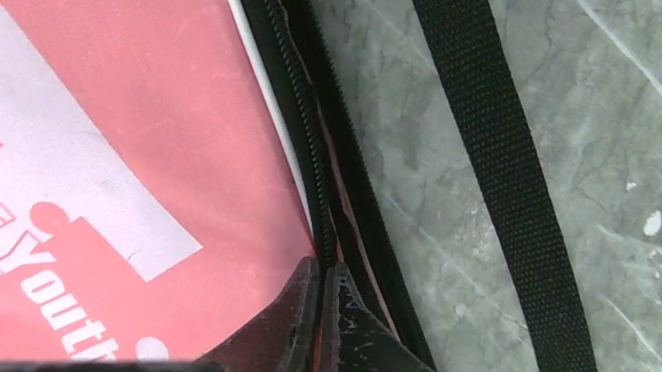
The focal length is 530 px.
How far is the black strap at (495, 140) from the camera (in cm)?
15.5
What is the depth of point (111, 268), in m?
0.17
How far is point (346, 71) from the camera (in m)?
0.15
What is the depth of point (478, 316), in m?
0.18
